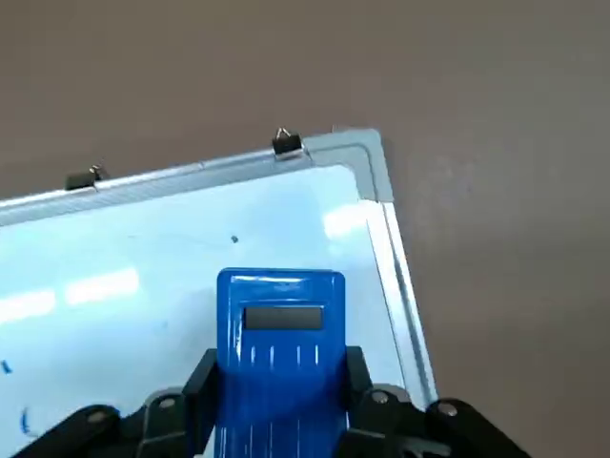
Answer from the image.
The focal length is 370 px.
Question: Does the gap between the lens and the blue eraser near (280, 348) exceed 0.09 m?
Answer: Yes

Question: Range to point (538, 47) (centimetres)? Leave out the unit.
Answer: 24.4

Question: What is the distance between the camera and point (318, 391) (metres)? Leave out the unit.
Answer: 0.138

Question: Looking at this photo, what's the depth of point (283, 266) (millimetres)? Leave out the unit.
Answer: 210

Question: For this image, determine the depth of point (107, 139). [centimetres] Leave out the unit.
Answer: 22.6

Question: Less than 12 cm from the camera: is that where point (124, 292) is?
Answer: No

